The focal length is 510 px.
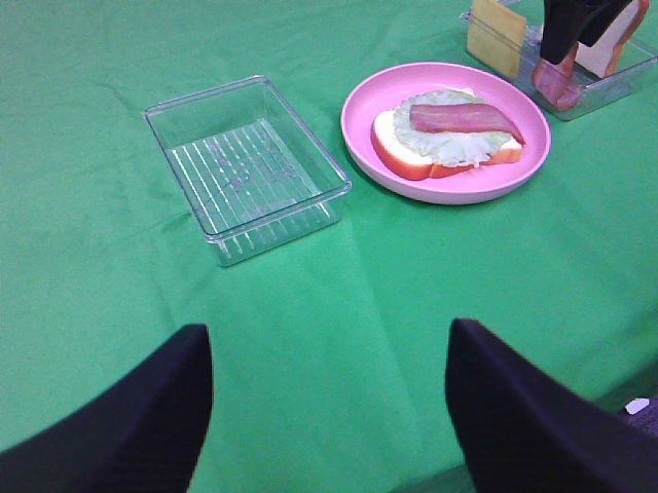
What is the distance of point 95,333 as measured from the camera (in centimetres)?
39.8

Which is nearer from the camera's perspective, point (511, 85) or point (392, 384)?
point (392, 384)

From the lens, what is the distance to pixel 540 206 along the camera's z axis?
489 millimetres

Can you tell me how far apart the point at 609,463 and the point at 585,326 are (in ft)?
1.269

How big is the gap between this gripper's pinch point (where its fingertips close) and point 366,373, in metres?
0.271

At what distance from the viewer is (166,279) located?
0.430 meters

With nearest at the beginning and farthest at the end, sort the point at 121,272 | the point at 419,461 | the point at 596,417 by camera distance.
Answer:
the point at 596,417
the point at 419,461
the point at 121,272

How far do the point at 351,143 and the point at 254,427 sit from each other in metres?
0.278

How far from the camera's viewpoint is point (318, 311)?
0.411 m

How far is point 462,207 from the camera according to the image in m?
0.487

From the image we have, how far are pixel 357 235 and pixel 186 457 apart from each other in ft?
1.207

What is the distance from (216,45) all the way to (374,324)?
454 mm

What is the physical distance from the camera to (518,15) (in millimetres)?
564

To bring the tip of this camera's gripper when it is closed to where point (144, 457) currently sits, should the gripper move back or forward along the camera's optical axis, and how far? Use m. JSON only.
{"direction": "back", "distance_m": 0.041}

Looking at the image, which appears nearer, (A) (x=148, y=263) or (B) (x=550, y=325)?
(B) (x=550, y=325)

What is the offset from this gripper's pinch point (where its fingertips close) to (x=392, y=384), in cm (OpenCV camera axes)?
(4.8, 8.6, 25.2)

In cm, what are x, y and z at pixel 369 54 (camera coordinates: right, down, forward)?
(5.5, -22.0, 66.1)

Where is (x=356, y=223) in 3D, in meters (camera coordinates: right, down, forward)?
(0.027, -0.001, 0.473)

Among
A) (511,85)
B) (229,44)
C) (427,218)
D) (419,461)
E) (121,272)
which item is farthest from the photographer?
(229,44)

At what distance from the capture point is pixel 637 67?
0.562 m

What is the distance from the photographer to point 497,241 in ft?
1.512

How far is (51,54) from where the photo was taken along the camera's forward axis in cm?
65.4

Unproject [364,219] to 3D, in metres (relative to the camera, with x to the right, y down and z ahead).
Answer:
(0.035, -0.005, 0.477)

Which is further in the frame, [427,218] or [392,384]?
[427,218]

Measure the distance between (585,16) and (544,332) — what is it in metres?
0.279

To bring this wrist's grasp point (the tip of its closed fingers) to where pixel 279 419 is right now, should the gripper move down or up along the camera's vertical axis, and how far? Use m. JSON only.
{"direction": "down", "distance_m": 0.105}

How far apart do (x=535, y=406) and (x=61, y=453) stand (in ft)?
0.227
